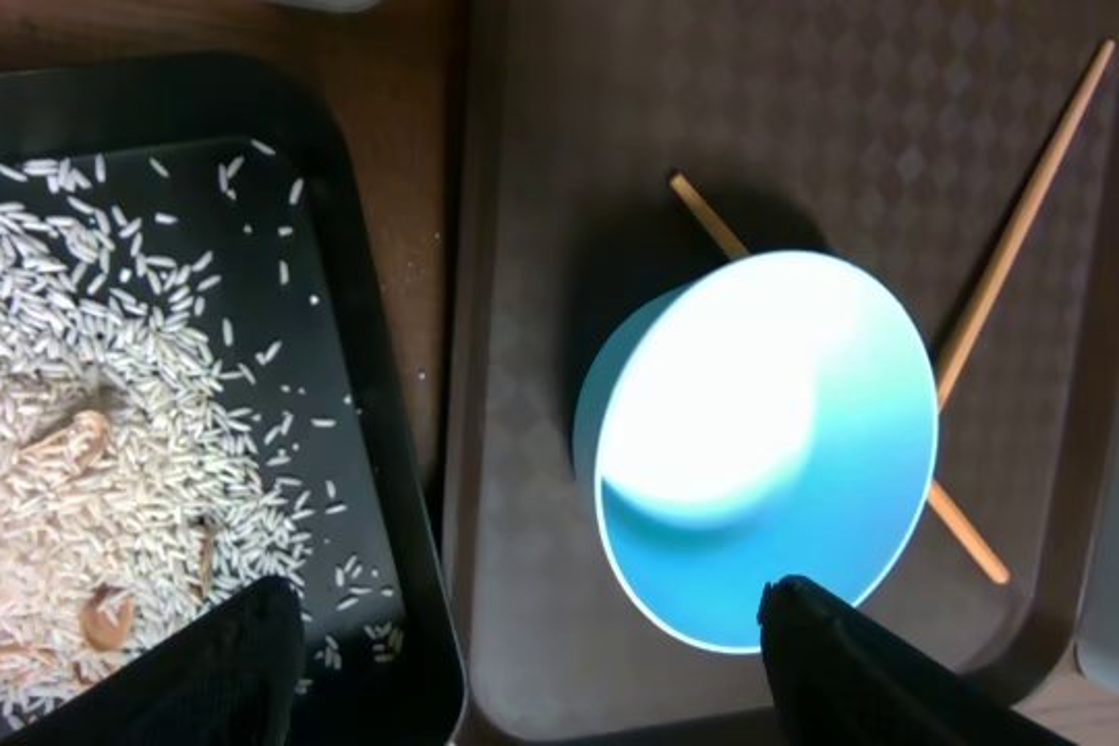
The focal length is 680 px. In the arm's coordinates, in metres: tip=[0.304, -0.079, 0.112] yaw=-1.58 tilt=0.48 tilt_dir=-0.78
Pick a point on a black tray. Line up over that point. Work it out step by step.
Black tray: at (390, 477)
Spot straight below the gripper: (410, 462)
Offset right in the image ~ -0.002 m
Offset up in the image ~ -0.010 m
Image right, in the arm's axes = (cos(yaw), sin(yaw)) = (cos(-1.58), sin(-1.58)) = (-0.009, -1.000)
Image up, in the arm's axes = (-sin(yaw), cos(yaw)) = (1.000, -0.009)
Move = offset right * image right + offset up * image up = -0.002 * (-0.009, -1.000) + (-0.010) * (1.000, -0.009) = (-0.010, 0.002) m
Target = tip + move = (0.304, -0.079) + (-0.010, 0.002) = (0.294, -0.077) m
Length of the move = sqrt((-0.010)**2 + 0.002**2) = 0.010 m
Lined up to begin with (within 0.02 m)? 0.010 < 0.02, so yes
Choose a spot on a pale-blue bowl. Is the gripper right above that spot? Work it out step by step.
Pale-blue bowl: at (757, 446)
Spot straight below the gripper: (410, 462)
Offset right in the image ~ 0.127 m
Offset up in the image ~ -0.009 m (measured parallel to the ground, though from here the point appears above the landing spot)
Image right, in the arm's axes = (cos(yaw), sin(yaw)) = (cos(-1.58), sin(-1.58)) = (-0.009, -1.000)
Image up, in the arm's axes = (-sin(yaw), cos(yaw)) = (1.000, -0.009)
Move = offset right * image right + offset up * image up = 0.127 * (-0.009, -1.000) + (-0.009) * (1.000, -0.009) = (-0.010, -0.127) m
Target = tip + move = (0.304, -0.079) + (-0.010, -0.127) = (0.294, -0.206) m
Length of the move = sqrt((-0.010)**2 + (-0.127)**2) = 0.127 m
Lined up (within 0.02 m)? 0.127 >= 0.02, so no
